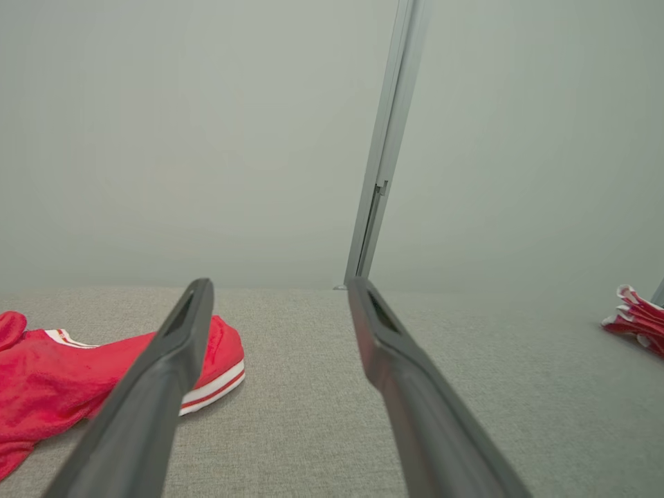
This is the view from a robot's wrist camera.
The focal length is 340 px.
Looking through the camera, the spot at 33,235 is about 60.6 cm away.
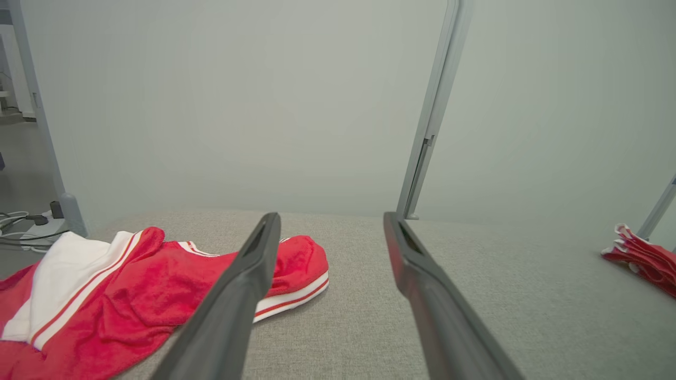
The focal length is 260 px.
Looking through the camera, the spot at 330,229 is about 43.8 cm away.
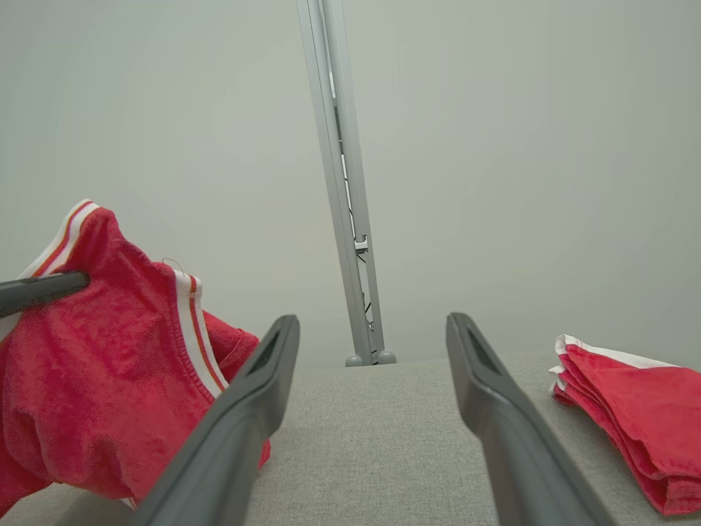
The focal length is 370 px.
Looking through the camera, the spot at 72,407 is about 18.7 cm away.
